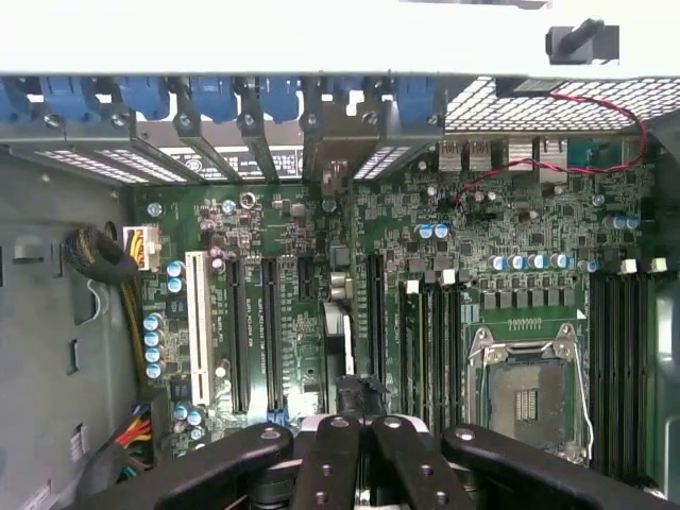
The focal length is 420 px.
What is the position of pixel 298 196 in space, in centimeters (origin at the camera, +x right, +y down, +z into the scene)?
(-2.4, -3.8, 24.7)

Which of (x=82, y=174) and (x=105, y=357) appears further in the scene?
(x=105, y=357)

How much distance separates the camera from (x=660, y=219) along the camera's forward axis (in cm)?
26.5

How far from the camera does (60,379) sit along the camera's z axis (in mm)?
173

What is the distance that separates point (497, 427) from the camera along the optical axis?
0.26 m

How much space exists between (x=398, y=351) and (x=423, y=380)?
0.02 meters

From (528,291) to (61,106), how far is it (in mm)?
251

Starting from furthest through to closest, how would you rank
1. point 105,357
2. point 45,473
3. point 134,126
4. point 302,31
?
point 105,357 → point 45,473 → point 134,126 → point 302,31

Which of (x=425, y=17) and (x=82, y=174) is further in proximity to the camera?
(x=82, y=174)

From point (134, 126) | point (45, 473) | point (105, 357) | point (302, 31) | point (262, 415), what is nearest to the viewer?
point (302, 31)

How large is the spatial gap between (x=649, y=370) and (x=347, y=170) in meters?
0.24

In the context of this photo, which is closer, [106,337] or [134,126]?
[134,126]

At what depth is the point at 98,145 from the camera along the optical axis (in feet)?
0.45

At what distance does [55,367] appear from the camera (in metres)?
0.17

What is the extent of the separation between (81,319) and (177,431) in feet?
0.30

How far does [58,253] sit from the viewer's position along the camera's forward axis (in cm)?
17.5

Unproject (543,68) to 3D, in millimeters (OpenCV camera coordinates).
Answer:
(50, -47, 102)

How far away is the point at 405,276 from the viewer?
0.833 ft

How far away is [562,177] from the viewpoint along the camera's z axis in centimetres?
23.0

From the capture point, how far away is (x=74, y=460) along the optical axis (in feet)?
0.59

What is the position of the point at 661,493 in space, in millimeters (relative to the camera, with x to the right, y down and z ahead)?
(215, 156, 277)

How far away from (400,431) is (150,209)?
20.0 centimetres

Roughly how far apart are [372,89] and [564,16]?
0.06 m
